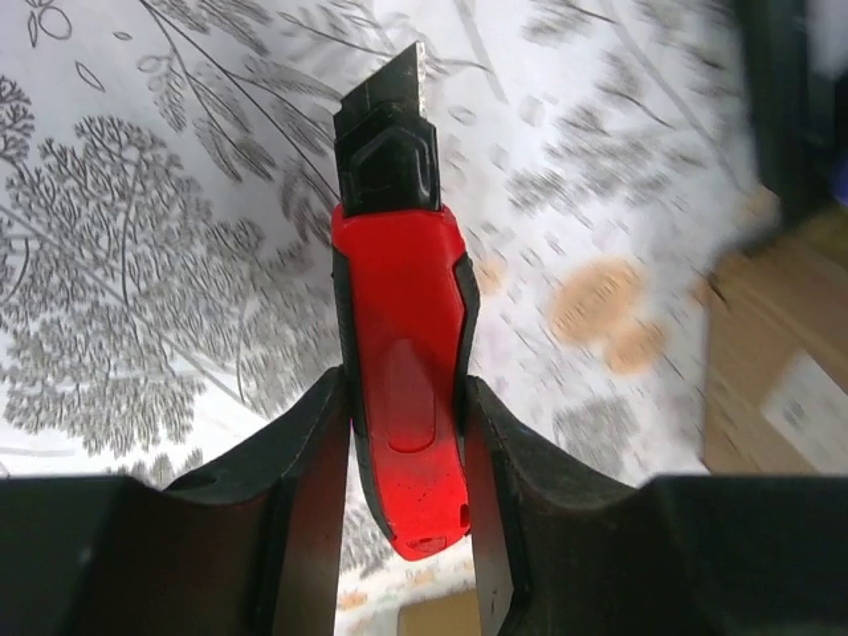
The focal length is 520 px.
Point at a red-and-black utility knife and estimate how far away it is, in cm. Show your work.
Location: (407, 297)
Endpoints: (336, 311), (477, 293)
Apparent size = √((477 − 336)² + (311 − 293)²) = 142 px
Actual size ≈ 3.2 cm
Distance = focal length × actual size / apparent size = 520 × 3.2 / 142 = 11.7 cm
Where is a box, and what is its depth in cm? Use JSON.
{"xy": [775, 418], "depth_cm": 20.6}
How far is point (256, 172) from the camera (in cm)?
13.6
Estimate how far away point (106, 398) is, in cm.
16.6
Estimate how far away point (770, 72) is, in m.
0.145
